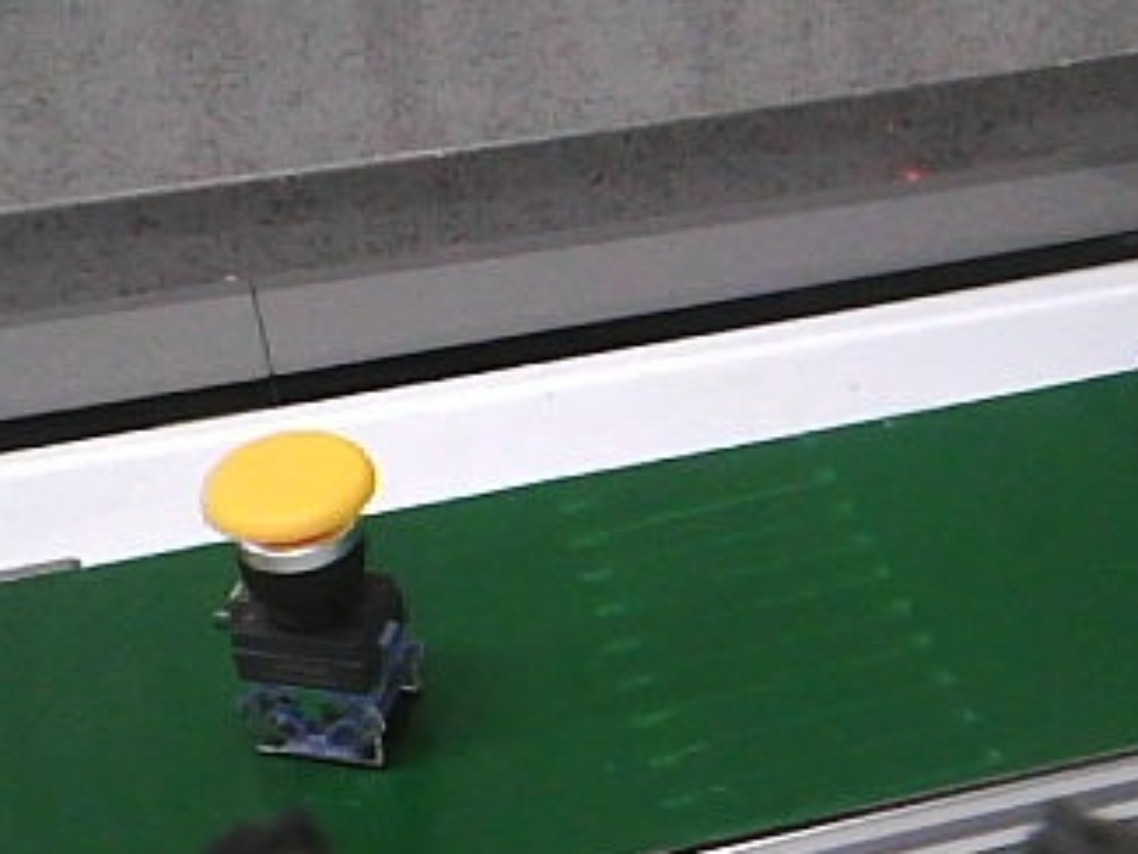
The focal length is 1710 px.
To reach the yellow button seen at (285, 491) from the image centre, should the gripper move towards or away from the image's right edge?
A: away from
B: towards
A
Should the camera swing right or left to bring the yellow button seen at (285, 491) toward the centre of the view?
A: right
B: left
B
